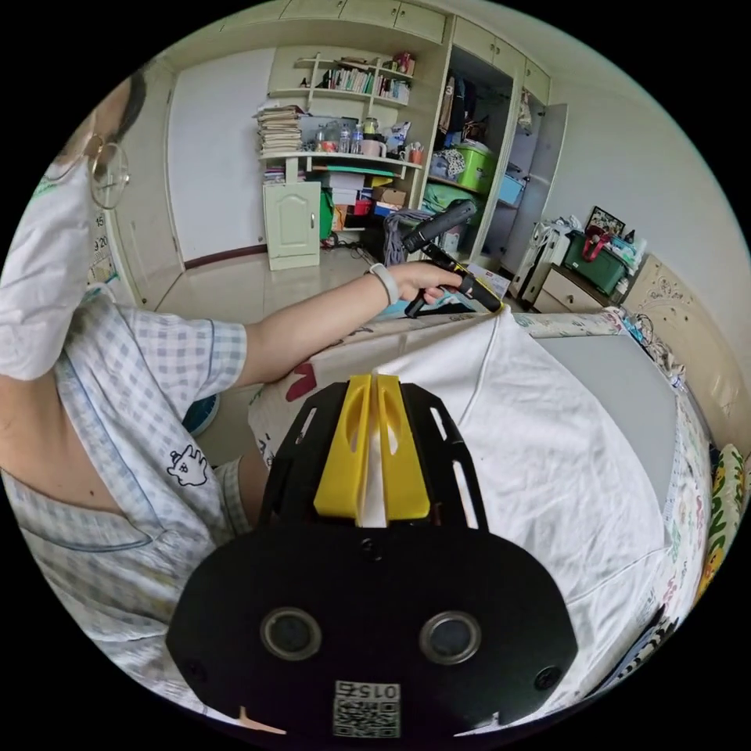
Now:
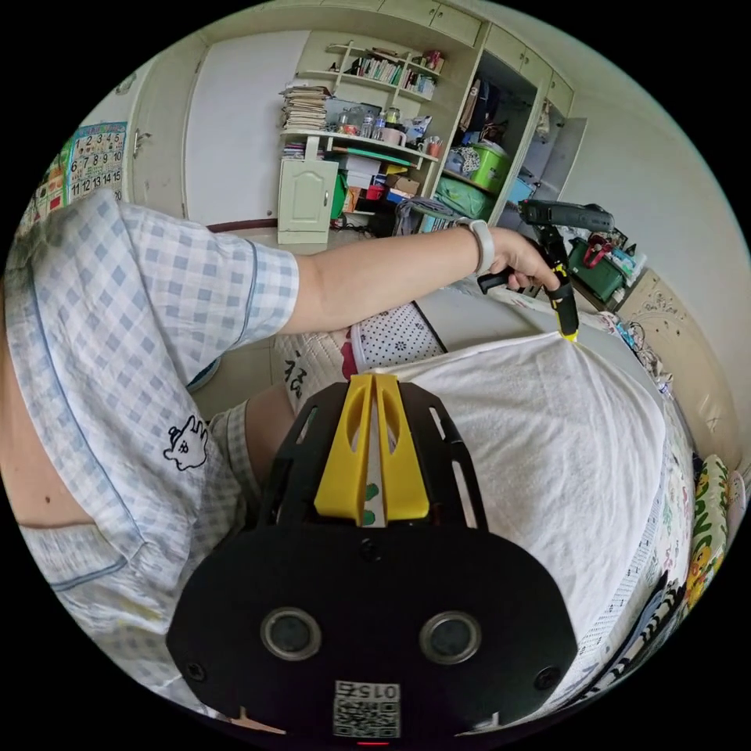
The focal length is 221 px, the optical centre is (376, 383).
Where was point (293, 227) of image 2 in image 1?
[283, 252]
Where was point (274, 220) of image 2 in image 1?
[264, 247]
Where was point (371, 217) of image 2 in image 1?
[362, 233]
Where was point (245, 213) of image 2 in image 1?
[236, 241]
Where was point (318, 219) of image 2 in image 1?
[307, 242]
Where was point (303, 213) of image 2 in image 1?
[291, 238]
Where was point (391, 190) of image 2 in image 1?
[378, 203]
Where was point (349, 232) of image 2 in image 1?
[342, 250]
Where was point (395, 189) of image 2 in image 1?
[382, 202]
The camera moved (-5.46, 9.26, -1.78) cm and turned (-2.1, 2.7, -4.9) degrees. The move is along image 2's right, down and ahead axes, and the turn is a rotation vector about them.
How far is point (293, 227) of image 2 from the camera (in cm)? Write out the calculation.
Same point in image 1: (283, 252)
Lens distortion: too large to triangulate
Depth ≈ 149.0 cm
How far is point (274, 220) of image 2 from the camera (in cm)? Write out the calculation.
Same point in image 1: (264, 247)
Lens distortion: too large to triangulate
Depth ≈ 181.4 cm
